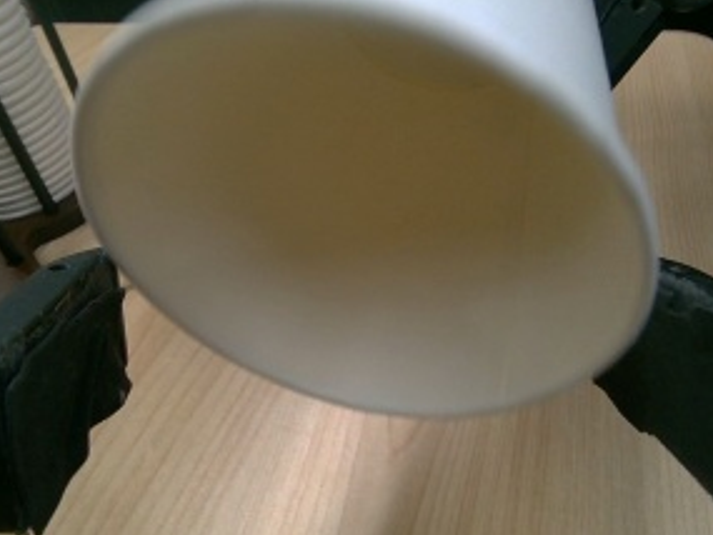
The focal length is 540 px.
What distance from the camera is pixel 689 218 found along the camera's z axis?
253 millimetres

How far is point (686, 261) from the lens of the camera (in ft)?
0.77

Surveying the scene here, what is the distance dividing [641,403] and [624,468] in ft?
0.32

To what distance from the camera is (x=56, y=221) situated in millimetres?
268

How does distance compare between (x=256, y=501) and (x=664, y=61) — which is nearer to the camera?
(x=256, y=501)

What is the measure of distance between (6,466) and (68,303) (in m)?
0.02

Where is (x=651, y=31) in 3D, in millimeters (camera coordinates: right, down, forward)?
(65, -53, 127)

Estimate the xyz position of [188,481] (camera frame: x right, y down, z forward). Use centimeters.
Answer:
(-5.6, 7.1, 17.5)

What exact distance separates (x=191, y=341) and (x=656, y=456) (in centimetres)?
16.8

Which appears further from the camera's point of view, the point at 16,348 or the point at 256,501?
the point at 256,501

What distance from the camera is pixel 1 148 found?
9.53 inches

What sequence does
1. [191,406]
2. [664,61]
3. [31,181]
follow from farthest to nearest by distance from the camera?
[664,61] > [31,181] > [191,406]

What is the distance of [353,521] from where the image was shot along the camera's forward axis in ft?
0.54

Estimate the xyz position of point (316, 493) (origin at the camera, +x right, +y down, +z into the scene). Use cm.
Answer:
(-1.3, 7.1, 17.1)

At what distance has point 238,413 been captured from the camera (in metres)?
0.19

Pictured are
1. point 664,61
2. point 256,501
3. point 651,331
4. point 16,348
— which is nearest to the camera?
point 16,348

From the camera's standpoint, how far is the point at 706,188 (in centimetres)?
26.8

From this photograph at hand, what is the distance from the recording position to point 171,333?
222 mm

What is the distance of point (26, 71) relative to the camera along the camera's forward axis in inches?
9.50

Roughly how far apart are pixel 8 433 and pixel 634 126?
32.8cm

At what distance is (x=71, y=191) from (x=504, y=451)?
24.7cm

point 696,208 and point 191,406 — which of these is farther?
point 696,208

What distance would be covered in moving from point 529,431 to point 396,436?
0.04 meters
